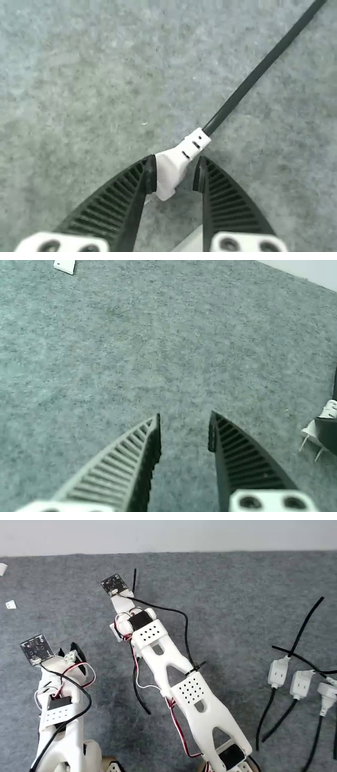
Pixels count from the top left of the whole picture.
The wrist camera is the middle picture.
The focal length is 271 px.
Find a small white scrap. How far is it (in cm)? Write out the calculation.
Location: (65, 264)
Edge pixels: (53, 262), (75, 265)
Size in the image = sqrt((75 - 53)^2 + (265 - 262)^2) = 22 px
Physical size ≈ 1.7 cm
Distance from the camera = focal length * physical size / size in the image = 271 * 1.7 / 22 = 20.9 cm
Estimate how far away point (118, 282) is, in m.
0.222
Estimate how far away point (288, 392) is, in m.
0.218
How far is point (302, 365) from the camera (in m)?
0.229
